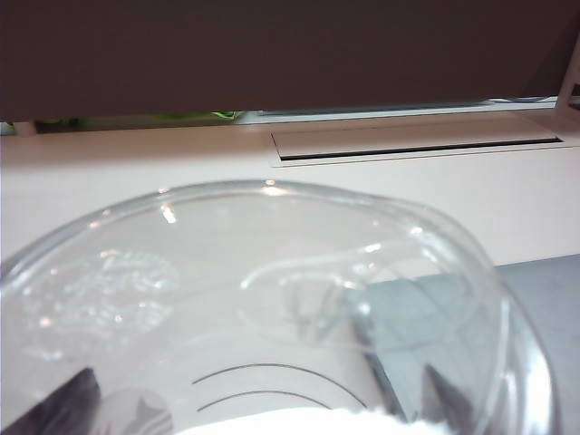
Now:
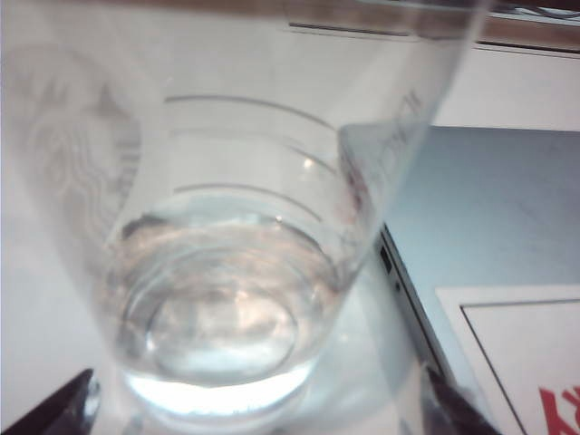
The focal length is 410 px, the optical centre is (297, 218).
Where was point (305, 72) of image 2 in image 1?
[302, 215]
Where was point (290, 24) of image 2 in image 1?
[282, 158]
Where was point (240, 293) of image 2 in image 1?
out of view
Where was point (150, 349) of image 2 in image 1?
out of view
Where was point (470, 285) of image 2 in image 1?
out of view
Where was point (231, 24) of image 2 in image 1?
[226, 168]
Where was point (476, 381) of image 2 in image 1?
out of view
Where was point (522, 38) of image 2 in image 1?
[497, 133]
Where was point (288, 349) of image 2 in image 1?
out of view
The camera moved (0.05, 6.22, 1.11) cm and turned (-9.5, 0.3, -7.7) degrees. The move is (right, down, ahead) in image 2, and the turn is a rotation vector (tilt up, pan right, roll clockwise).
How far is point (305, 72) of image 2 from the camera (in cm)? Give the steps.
Match in image 1: (302, 215)
Lens distortion: small
With the camera's turn undone = (302, 215) rotated by (9.5, -0.3, 7.7) degrees = (305, 147)
Parallax in y = 147 - 72 = 75 px
Pixels from centre = 147 - 218 = -71 px
Depth = (focal length · move down - pixels from centre · move ahead) / parallax = (410 · 6.22 - (-71) · 1.11) / 75 = (2550.2 - (-78.81)) / 75 = 2629.01 / 75 = 35.1 cm
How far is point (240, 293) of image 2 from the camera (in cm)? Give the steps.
Match in image 1: out of view, so can't triangulate
Depth by eye ≈ 16.1 cm
